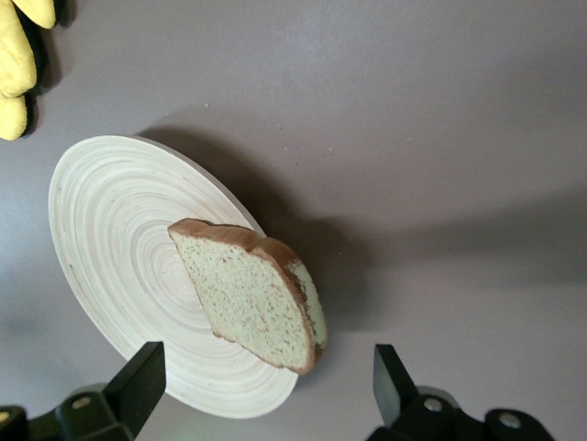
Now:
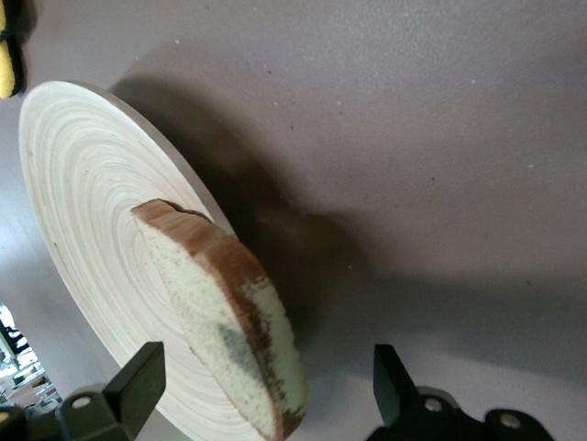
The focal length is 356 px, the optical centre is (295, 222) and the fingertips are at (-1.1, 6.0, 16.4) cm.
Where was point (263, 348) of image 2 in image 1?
[303, 302]
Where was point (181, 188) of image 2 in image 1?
[217, 208]
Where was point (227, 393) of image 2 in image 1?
[259, 354]
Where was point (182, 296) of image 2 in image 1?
[222, 286]
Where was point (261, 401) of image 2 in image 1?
[298, 341]
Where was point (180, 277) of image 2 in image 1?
[224, 272]
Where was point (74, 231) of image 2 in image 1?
[91, 253]
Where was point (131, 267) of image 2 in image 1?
[148, 278]
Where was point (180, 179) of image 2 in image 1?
[222, 202]
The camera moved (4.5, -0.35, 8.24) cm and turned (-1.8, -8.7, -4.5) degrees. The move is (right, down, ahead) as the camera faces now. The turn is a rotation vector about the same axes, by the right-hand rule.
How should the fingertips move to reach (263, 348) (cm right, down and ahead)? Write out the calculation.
Same point in image 1: (303, 302)
Lens distortion: small
With the camera's turn undone = (303, 302) rotated by (1.8, 8.7, 4.5) degrees = (351, 294)
Disparity in x = 351 - 263 = 88 px
Pixels from centre = 351 - 295 = 56 px
Depth = (focal length * move right - pixels from centre * move ahead) / disparity = (356 * 4.5 - 56 * 8.24) / 88 = (1602 - 461.44) / 88 = 1140.56 / 88 = 13.0 cm
Right of the camera = (x - centre x) * depth / focal length = (263 - 295) * 13.0 / 356 = -1.2 cm
Down from the camera = (y - centre y) * depth / focal length = (348 - 222) * 13.0 / 356 = 4.6 cm
Offset = (right, down, depth) - fingertips = (-1.2, 4.6, 13.0) - (-1.1, 6.0, 16.4) = (-0.1, -1.4, -3.4) cm
Is that point where the fingertips would close? maybe
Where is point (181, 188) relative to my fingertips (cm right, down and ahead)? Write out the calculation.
Same point in image 1: (217, 208)
Lens distortion: small
With the camera's turn undone = (217, 208) rotated by (1.8, 8.7, 4.5) degrees = (274, 193)
Disparity in x = 274 - 181 = 93 px
Pixels from centre = 274 - 295 = -21 px
Depth = (focal length * move right - pixels from centre * move ahead) / disparity = (356 * 4.5 - (-21) * 8.24) / 93 = (1602 - (-173.04)) / 93 = 1775.04 / 93 = 19.1 cm
Right of the camera = (x - centre x) * depth / focal length = (181 - 295) * 19.1 / 356 = -6.1 cm
Down from the camera = (y - centre y) * depth / focal length = (188 - 222) * 19.1 / 356 = -1.8 cm
Offset = (right, down, depth) - fingertips = (-6.1, -1.8, 19.1) - (-1.1, 6.0, 16.4) = (-5.0, -7.8, 2.7) cm
Is that point where the fingertips would close? no
